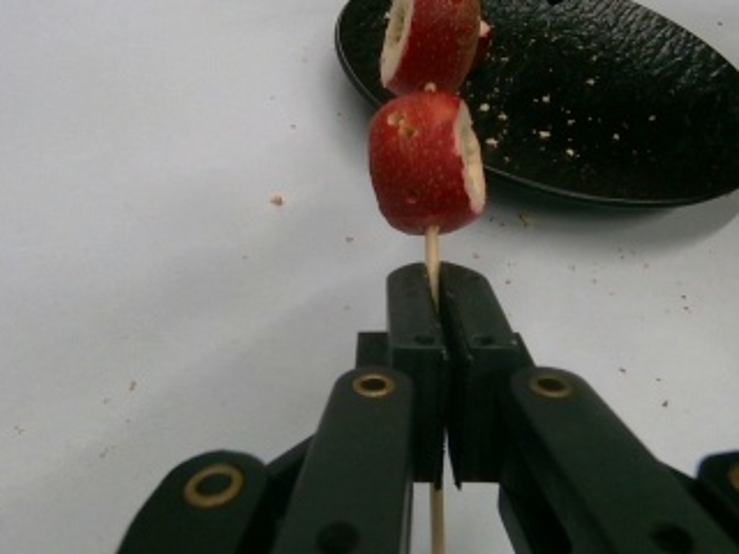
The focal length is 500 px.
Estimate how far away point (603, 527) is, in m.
0.05
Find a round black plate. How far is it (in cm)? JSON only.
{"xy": [620, 121], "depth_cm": 23.8}
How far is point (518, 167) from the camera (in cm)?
19.0
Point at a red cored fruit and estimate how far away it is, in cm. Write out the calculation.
Pixel: (423, 144)
Edges: (414, 92), (435, 227)
Size in pixels = sqrt((435 - 414)**2 + (227 - 92)**2) = 137 px
Actual size ~ 2.4 cm
Distance = focal length * actual size / size in pixels = 500 * 2.4 / 137 = 8.8 cm
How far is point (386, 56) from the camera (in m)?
0.10
